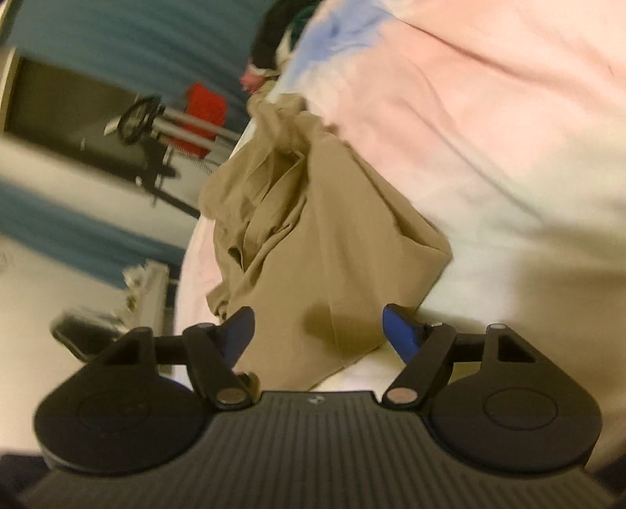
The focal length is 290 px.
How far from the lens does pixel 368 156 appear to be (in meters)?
0.244

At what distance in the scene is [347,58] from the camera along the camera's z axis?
335mm

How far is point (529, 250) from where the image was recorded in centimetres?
11.7

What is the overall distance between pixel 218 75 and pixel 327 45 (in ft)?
4.130

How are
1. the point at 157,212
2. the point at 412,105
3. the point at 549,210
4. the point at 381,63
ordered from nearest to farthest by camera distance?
the point at 549,210, the point at 412,105, the point at 381,63, the point at 157,212

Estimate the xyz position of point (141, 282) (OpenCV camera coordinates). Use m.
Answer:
(-1.114, 0.238, 1.589)

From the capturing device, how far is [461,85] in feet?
0.563

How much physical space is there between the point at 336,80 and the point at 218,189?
9.37 inches

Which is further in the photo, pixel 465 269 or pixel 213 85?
pixel 213 85

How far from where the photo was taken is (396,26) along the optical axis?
26.3 cm

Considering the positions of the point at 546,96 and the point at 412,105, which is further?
the point at 412,105

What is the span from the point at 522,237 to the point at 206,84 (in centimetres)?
167.3

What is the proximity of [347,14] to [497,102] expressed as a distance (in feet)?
1.267

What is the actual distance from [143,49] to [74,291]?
1.697 metres

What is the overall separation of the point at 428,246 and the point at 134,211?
2.073m

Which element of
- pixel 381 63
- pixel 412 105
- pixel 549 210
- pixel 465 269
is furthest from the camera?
pixel 381 63

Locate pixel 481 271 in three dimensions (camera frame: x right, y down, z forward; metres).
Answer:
(0.088, 0.014, 0.138)

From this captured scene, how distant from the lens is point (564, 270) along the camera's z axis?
10.0 centimetres

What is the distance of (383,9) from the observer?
292 millimetres

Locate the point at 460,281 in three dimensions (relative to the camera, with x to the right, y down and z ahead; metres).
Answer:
(0.079, 0.020, 0.148)

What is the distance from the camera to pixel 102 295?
1.723 m

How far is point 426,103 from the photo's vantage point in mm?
197

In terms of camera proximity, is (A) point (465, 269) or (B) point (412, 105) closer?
(A) point (465, 269)
